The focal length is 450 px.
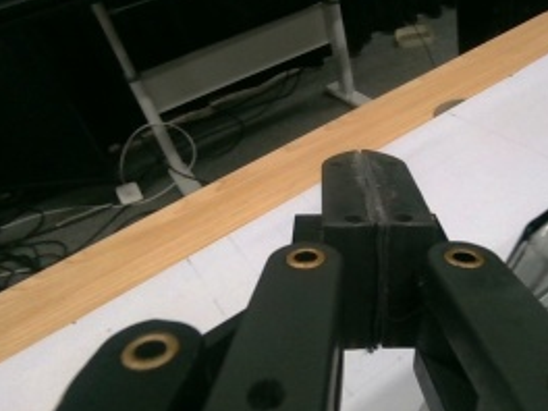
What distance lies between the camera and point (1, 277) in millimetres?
1552

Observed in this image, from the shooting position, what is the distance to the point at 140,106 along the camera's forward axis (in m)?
1.564

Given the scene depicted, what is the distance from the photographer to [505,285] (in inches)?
2.69

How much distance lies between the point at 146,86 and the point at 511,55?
1.293 metres

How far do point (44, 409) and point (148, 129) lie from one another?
1436 mm

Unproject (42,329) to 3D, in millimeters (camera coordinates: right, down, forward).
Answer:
(-158, 86, 331)

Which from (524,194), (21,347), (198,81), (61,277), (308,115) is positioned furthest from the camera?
(308,115)

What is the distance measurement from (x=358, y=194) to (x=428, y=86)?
15.27 inches

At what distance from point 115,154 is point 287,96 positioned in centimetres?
74.9

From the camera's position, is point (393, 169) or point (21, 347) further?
point (21, 347)

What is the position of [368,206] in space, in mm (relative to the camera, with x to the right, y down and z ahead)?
(21, 0, 98)

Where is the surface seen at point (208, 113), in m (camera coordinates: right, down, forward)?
(-0.277, -0.404, 2.039)

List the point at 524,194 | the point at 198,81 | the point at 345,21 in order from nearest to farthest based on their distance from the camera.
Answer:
1. the point at 524,194
2. the point at 198,81
3. the point at 345,21

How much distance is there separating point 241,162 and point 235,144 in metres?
0.137

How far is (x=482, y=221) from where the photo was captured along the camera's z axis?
0.268m

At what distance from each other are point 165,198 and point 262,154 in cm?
37.6

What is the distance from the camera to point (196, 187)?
1602 mm

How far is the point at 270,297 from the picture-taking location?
0.070 m

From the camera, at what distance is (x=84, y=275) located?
365 millimetres

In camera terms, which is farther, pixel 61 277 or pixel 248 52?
pixel 248 52

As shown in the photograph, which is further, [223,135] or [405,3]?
[405,3]

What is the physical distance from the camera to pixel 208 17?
154.8cm

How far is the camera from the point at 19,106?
4.800 feet
